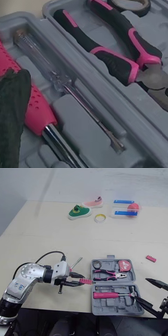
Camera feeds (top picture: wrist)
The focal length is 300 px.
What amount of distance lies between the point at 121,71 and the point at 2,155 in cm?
16.1

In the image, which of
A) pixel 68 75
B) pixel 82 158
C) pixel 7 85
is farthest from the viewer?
pixel 68 75

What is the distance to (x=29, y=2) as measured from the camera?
1.002ft

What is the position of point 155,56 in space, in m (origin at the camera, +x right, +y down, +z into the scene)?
(0.059, -0.023, 0.236)

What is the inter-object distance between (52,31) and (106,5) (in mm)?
60

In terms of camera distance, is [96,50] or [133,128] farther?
[96,50]

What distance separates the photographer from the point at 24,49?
249mm

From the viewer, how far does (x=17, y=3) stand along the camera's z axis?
30.3 cm

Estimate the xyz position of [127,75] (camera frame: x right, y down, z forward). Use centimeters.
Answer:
(3.3, -0.7, 22.6)

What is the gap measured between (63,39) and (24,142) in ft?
0.306

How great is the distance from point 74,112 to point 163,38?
11.9 centimetres

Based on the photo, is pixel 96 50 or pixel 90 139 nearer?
pixel 90 139

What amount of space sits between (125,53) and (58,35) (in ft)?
0.197

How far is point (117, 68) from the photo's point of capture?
0.755ft

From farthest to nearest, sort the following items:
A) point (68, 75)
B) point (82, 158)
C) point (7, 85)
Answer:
1. point (68, 75)
2. point (82, 158)
3. point (7, 85)

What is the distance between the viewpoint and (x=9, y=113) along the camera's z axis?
3.28 inches

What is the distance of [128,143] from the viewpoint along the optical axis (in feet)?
0.641

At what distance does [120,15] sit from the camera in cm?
27.0

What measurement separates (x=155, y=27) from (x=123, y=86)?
0.294ft

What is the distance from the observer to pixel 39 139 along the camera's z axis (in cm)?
19.9

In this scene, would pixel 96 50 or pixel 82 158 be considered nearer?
pixel 82 158

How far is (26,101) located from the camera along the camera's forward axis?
0.104 m

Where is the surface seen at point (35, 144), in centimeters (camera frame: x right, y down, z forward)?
(-3.0, 3.8, 19.7)
